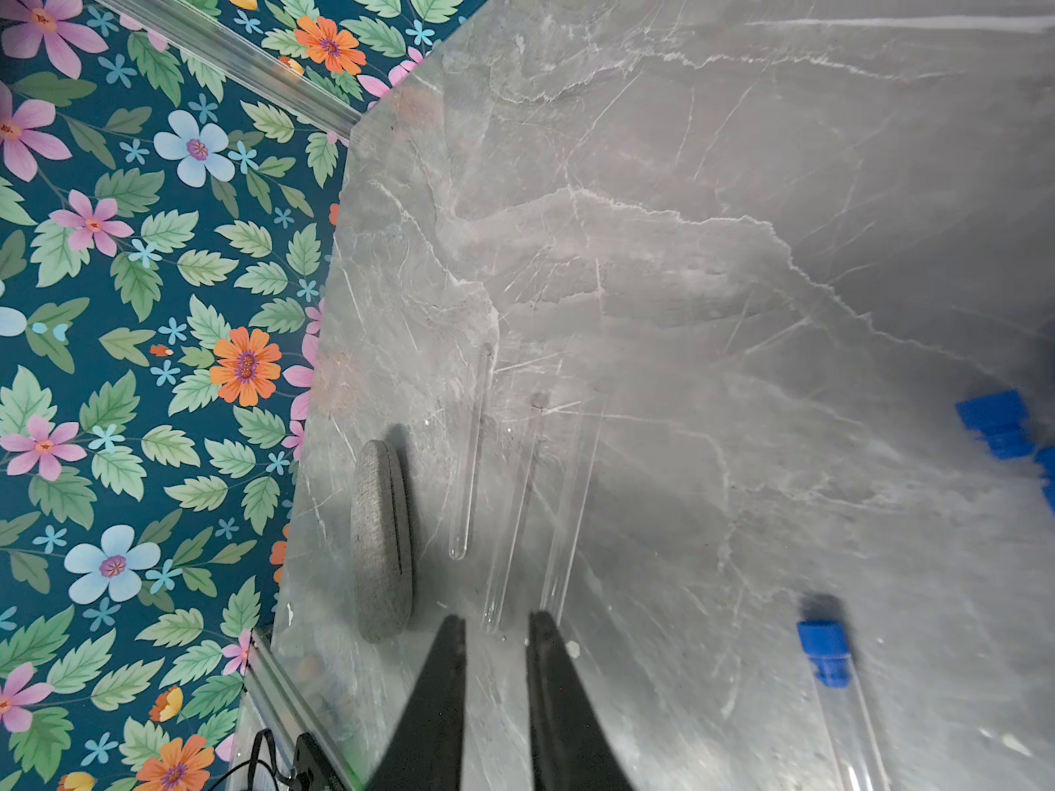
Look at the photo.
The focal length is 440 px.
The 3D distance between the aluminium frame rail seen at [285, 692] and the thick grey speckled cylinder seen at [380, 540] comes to 313 mm.
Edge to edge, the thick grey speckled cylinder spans 54 mm.
